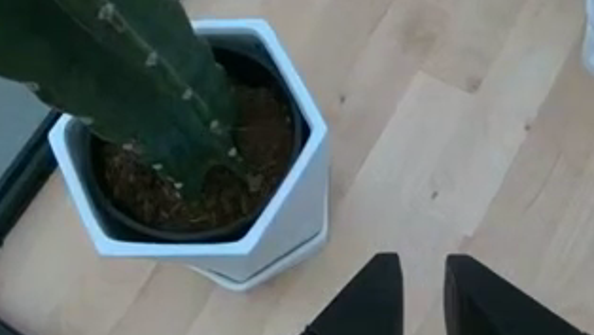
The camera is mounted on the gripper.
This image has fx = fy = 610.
* **closer one (the surface at <322, 203>, the surface at <301, 42>):** the surface at <322, 203>
* **closer one (the surface at <165, 93>, the surface at <343, 235>):** the surface at <165, 93>
* **closer one (the surface at <176, 294>, the surface at <61, 135>):** the surface at <61, 135>
* **true distance the surface at <322, 203> to the surface at <301, 42>:** 6.1 inches
* **the surface at <504, 144> range from camera:** 16.7 inches
